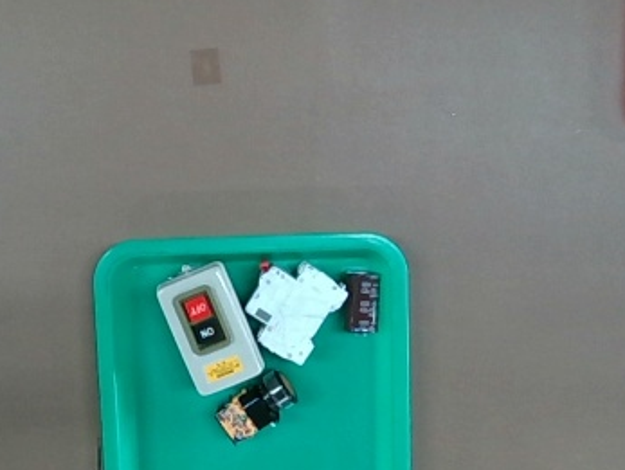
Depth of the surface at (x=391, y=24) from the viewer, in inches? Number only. 23.7
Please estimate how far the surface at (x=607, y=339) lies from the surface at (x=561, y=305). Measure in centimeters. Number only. 5.4
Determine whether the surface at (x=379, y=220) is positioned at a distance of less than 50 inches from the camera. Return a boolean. true
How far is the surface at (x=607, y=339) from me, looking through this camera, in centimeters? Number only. 64.3
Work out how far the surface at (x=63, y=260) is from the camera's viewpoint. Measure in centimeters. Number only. 59.0
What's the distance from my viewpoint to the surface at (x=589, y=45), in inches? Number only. 24.4
